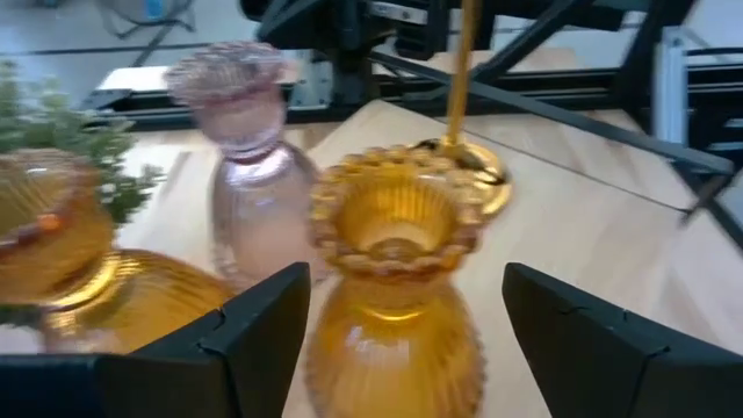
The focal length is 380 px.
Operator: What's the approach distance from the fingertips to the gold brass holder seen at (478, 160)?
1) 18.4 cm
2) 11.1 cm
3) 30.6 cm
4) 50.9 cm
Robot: 2
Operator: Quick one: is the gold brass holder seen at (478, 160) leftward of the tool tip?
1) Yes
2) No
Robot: 2
